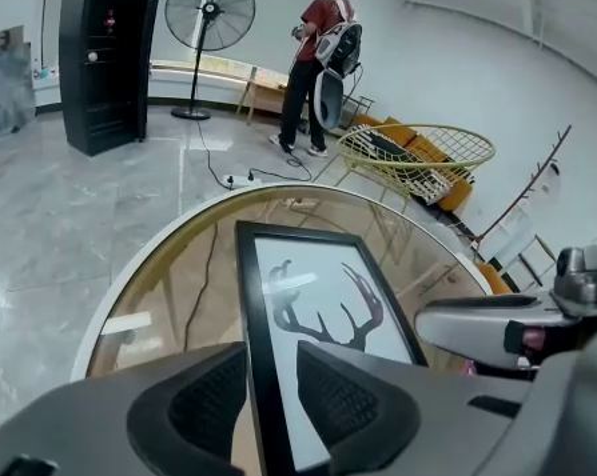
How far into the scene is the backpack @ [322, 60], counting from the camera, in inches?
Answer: approx. 47.3 inches
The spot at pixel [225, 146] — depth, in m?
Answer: approx. 1.380 metres
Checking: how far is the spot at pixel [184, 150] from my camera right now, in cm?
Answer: approx. 114.2 centimetres
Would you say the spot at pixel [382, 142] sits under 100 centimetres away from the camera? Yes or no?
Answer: no
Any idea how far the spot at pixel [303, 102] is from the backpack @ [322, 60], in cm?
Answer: approx. 35.8 centimetres
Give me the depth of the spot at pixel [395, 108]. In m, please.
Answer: approx. 2.612 metres
